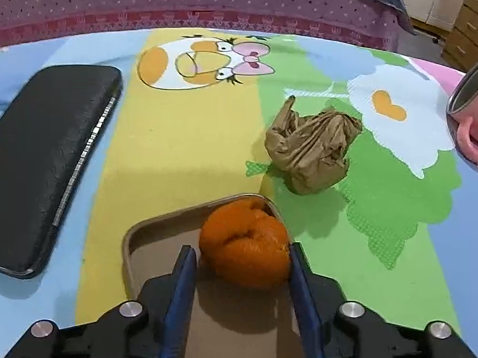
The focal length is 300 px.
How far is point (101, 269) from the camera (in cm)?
12.5
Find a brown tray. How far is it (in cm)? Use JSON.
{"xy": [240, 346], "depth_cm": 10.9}
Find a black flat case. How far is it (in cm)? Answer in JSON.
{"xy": [35, 166], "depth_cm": 13.8}
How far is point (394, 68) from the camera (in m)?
0.268
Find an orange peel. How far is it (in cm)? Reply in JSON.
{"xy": [245, 232], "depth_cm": 11.1}
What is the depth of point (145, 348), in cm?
6.6
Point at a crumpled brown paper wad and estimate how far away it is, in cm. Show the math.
Location: (309, 149)
Edge pixels: (265, 134), (347, 161)
Span in pixels = sqrt((347 - 265)^2 + (161 - 134)^2) = 86 px
Physical span ≈ 4.4 cm
Depth = focal length * physical span / span in pixels = 300 * 4.4 / 86 = 15.3 cm
